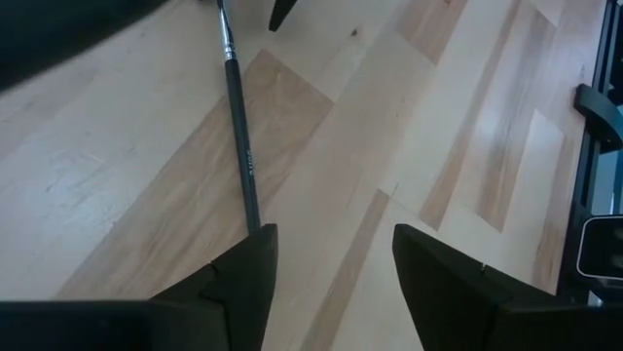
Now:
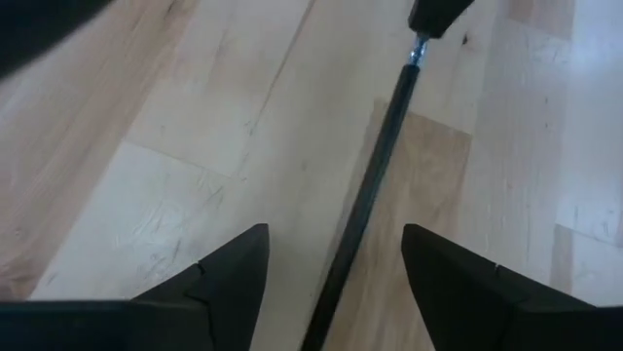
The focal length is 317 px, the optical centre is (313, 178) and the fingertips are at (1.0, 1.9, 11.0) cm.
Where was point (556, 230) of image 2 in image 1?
[376, 193]
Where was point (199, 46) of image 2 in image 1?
out of view
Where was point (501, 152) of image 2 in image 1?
[353, 123]
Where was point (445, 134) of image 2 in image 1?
[312, 94]
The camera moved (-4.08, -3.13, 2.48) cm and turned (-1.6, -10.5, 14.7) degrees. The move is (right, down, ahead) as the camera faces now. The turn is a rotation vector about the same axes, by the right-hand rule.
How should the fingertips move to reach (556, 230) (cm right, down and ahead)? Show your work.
Same point in image 1: (376, 193)
Lens distortion: small
Corrected for the turn = (376, 193) rotated by (1.6, 10.5, -14.7) degrees = (439, 160)
Disparity in x = 439 - 556 = -117 px
Pixels from centre = 439 - 313 = 126 px
Depth = (focal length * move right - pixels from centre * move ahead) / disparity = (317 * (-4.08) - 126 * 2.48) / (-117) = (-1293.36 - 312.48) / (-117) = -1605.84 / (-117) = 13.7 cm
Right of the camera: about 10.7 cm
Down from the camera: about 2.3 cm
From the fingertips = (right, down, depth) - fingertips = (10.7, 2.3, 13.7) - (1.0, 1.9, 11.0) = (9.7, 0.4, 2.7) cm
Between the fingers? no
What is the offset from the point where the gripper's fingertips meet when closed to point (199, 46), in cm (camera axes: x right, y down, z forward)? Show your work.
Same point in image 1: out of view, so can't triangulate
Depth by eye: about 13.5 cm
Right of the camera = (x - centre x) * depth / focal length = (199 - 313) * 13.5 / 317 = -4.9 cm
Down from the camera = (y - centre y) * depth / focal length = (46 - 178) * 13.5 / 317 = -5.6 cm
From the fingertips = (right, down, depth) - fingertips = (-4.9, -5.6, 13.5) - (1.0, 1.9, 11.0) = (-5.9, -7.5, 2.5) cm
Between the fingers? no
